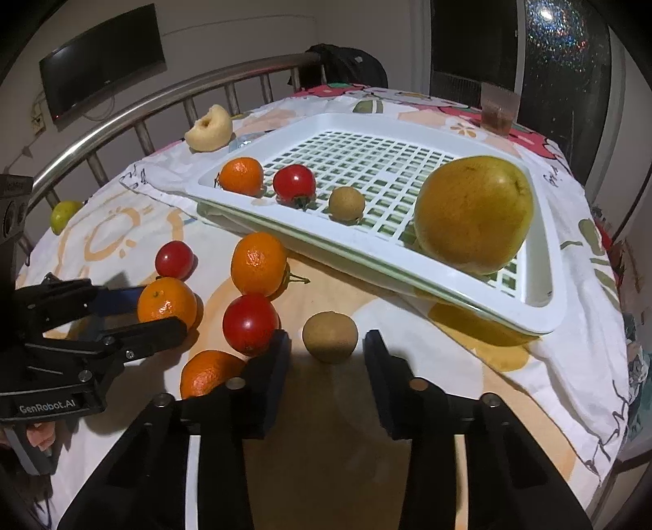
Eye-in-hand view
[request] For a person standing where the camera is and facing the same way, which hand, left or right, is nearer to the cored pale apple seen at <209, 129>?
[reply] left
[request] A mislabeled point sits on the cored pale apple seen at <209, 129> although it was supposed to mark the loose longan seen at <330, 336>. Is the mistake an offset to the right or left?
[reply] left
[request] With two side-by-side cameras at this spot, which would have the smaller pixel offset between views: the cored pale apple seen at <209, 129> or the loose longan seen at <330, 336>?
[reply] the cored pale apple
